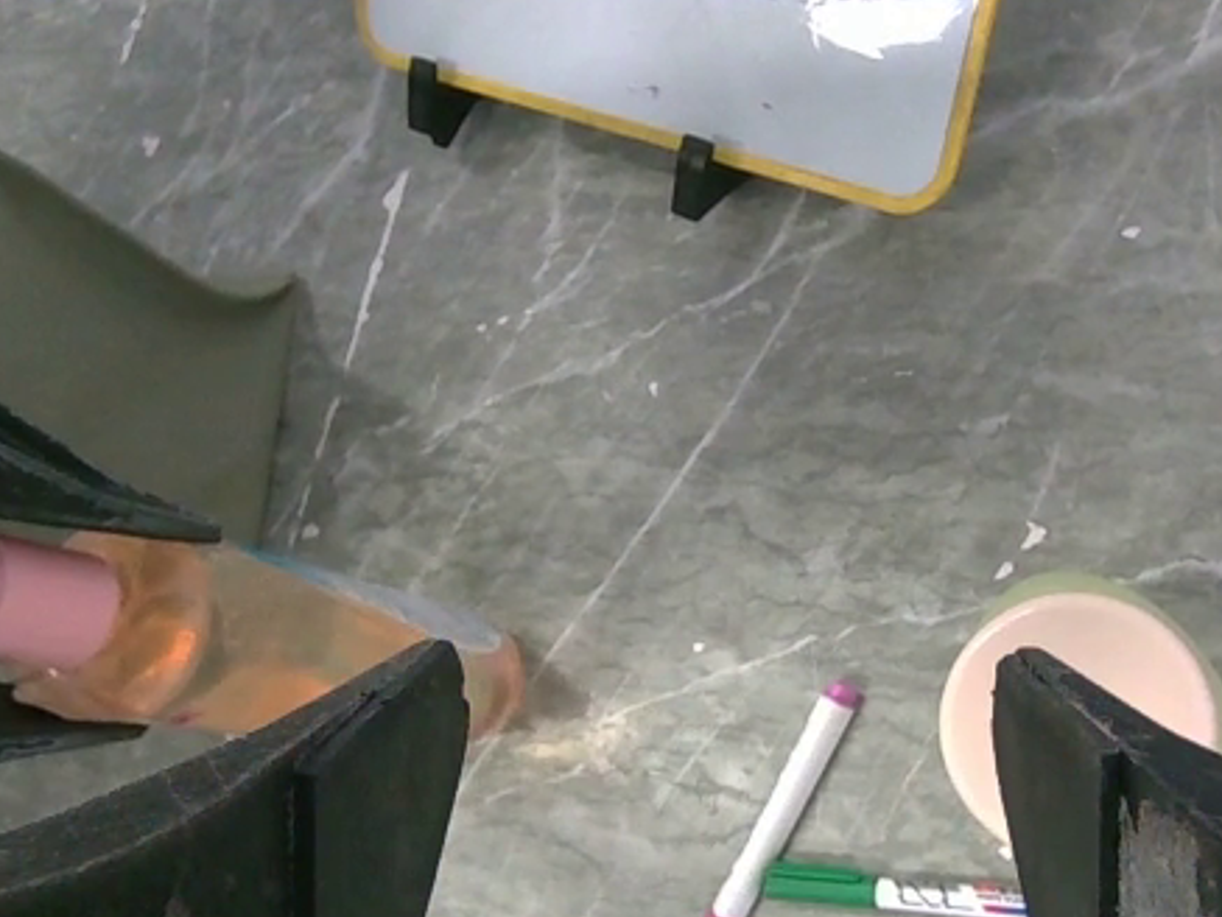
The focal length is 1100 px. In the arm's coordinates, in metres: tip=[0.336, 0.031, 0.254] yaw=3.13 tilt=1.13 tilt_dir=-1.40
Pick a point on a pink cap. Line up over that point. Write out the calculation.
Pink cap: pixel (26, 602)
Going straight down, the gripper lands at: (1018, 728)
Error right in the picture: about -0.200 m
Error up in the picture: about 0.023 m
Picture right, in the arm's axes = (cos(yaw), sin(yaw)) = (cos(3.13), sin(3.13)) = (-1.000, 0.012)
Picture up, in the arm's axes = (-sin(yaw), cos(yaw)) = (-0.012, -1.000)
Move = error right * picture right + error up * picture up = -0.200 * (-1.000, 0.012) + 0.023 * (-0.012, -1.000) = (0.200, -0.025) m
Target = tip + move = (0.336, 0.031) + (0.200, -0.025) = (0.536, 0.006) m
Distance to move = sqrt(0.200^2 + (-0.025)^2) = 0.202 m
Lined up before moving (within 0.02 m)? 0.202 >= 0.02, so no
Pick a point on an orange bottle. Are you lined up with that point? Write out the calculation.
Orange bottle: pixel (113, 624)
Going straight down, the gripper lands at: (1018, 728)
Error right in the picture: about -0.198 m
Error up in the picture: about 0.020 m
Picture right, in the arm's axes = (cos(yaw), sin(yaw)) = (cos(3.13), sin(3.13)) = (-1.000, 0.012)
Picture up, in the arm's axes = (-sin(yaw), cos(yaw)) = (-0.012, -1.000)
Move = error right * picture right + error up * picture up = -0.198 * (-1.000, 0.012) + 0.020 * (-0.012, -1.000) = (0.198, -0.022) m
Target = tip + move = (0.336, 0.031) + (0.198, -0.022) = (0.534, 0.009) m
Distance to move = sqrt(0.198^2 + (-0.022)^2) = 0.199 m
Lined up (within 0.02 m)? 0.199 >= 0.02, so no
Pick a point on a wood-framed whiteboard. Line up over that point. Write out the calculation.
Wood-framed whiteboard: pixel (784, 15)
Going straight down, the gripper lands at: (1018, 728)
Error right in the picture: about -0.063 m
Error up in the picture: about 0.252 m
Picture right, in the arm's axes = (cos(yaw), sin(yaw)) = (cos(3.13), sin(3.13)) = (-1.000, 0.012)
Picture up, in the arm's axes = (-sin(yaw), cos(yaw)) = (-0.012, -1.000)
Move = error right * picture right + error up * picture up = -0.063 * (-1.000, 0.012) + 0.252 * (-0.012, -1.000) = (0.060, -0.253) m
Target = tip + move = (0.336, 0.031) + (0.060, -0.253) = (0.396, -0.222) m
Distance to move = sqrt(0.060^2 + (-0.253)^2) = 0.260 m
Lined up before moving (within 0.02 m)? 0.260 >= 0.02, so no
